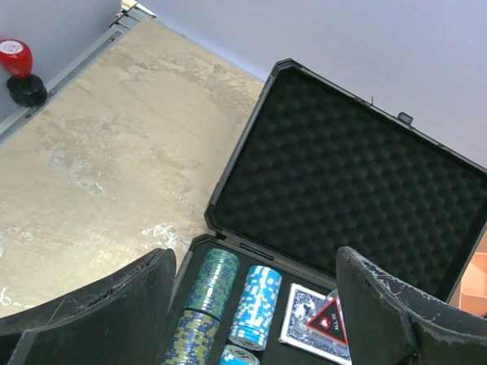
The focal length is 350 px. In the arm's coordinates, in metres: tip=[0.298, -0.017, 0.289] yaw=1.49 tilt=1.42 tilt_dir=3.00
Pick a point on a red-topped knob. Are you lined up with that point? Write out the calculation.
Red-topped knob: pixel (12, 51)
Going straight down, the gripper lands at: (171, 344)
Error right in the image ≈ -0.230 m
Error up in the image ≈ 0.300 m
Image right, in the arm's axes = (cos(yaw), sin(yaw)) = (cos(1.49), sin(1.49)) = (0.081, 0.997)
Image up, in the arm's axes = (-sin(yaw), cos(yaw)) = (-0.997, 0.081)
Move = error right × image right + error up × image up = -0.230 × (0.081, 0.997) + 0.300 × (-0.997, 0.081) = (-0.318, -0.205) m
New position = tip + move = (0.298, -0.017) + (-0.318, -0.205) = (-0.020, -0.222) m
Length of the move = √((-0.318)² + (-0.205)²) = 0.378 m
Lined up (within 0.02 m)? 0.378 ≥ 0.02, so no
